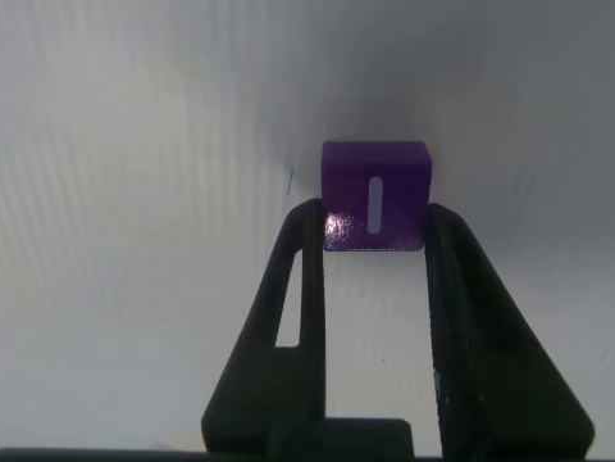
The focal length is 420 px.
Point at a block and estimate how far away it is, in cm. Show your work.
Pixel: (376, 173)
Endpoints: (322, 196), (428, 196)
Span in pixels = 428 - 322 = 106 px
Actual span ≈ 2.9 cm
Distance from the camera = focal length × actual span / span in pixels = 420 × 2.9 / 106 = 11.5 cm
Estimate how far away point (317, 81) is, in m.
0.113
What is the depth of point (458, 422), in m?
0.077
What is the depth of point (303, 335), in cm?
8.2
